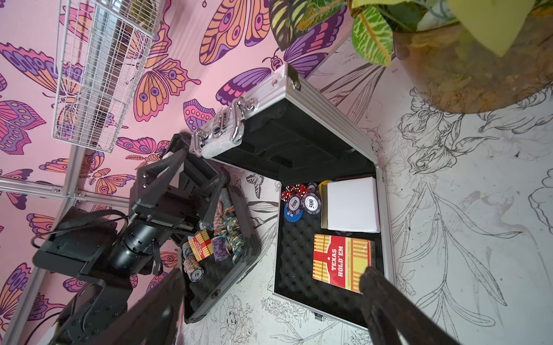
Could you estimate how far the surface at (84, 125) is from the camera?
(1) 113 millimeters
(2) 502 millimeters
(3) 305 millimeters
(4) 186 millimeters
(2) 502 millimeters

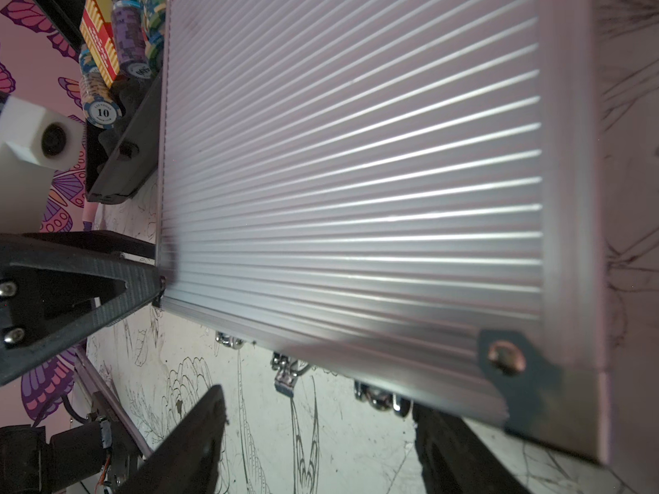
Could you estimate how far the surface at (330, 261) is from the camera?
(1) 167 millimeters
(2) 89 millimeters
(2) 89 millimeters

